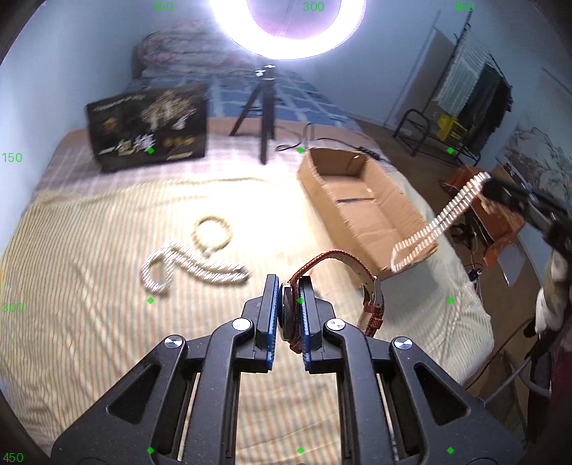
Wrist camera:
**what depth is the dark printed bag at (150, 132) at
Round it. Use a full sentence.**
Along the camera's viewing axis, the dark printed bag at (150, 132) is 12 inches out.

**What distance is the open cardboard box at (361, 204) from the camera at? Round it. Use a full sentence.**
Measured from the camera, the open cardboard box at (361, 204) is 17 inches away.

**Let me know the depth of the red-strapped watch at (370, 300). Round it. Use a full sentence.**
The estimated depth of the red-strapped watch at (370, 300) from the camera is 4 inches.

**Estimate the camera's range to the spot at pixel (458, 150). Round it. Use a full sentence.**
The spot at pixel (458, 150) appears at a camera distance of 73 inches.

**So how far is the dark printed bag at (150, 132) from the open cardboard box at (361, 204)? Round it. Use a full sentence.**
A straight line from the dark printed bag at (150, 132) to the open cardboard box at (361, 204) would be 17 inches long.

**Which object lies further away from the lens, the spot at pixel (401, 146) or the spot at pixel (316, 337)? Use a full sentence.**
Of the spot at pixel (401, 146) and the spot at pixel (316, 337), the more remote from the camera is the spot at pixel (401, 146).

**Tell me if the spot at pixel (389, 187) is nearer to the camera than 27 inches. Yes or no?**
Yes

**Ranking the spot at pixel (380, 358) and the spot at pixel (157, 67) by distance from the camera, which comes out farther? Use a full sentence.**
Between the spot at pixel (380, 358) and the spot at pixel (157, 67), the object deeper in the scene is the spot at pixel (157, 67).

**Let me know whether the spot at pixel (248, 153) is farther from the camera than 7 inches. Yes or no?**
Yes

